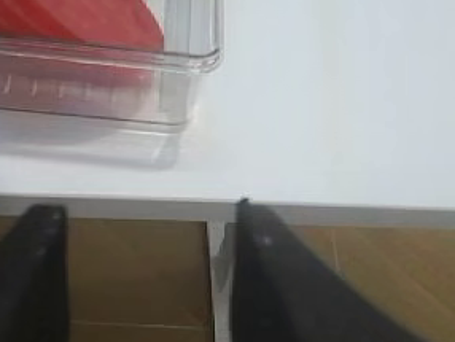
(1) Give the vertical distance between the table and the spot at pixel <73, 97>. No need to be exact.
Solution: 16 mm
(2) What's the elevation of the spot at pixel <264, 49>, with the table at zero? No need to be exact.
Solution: 0 mm
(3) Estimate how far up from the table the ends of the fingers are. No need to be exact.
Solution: 148 mm
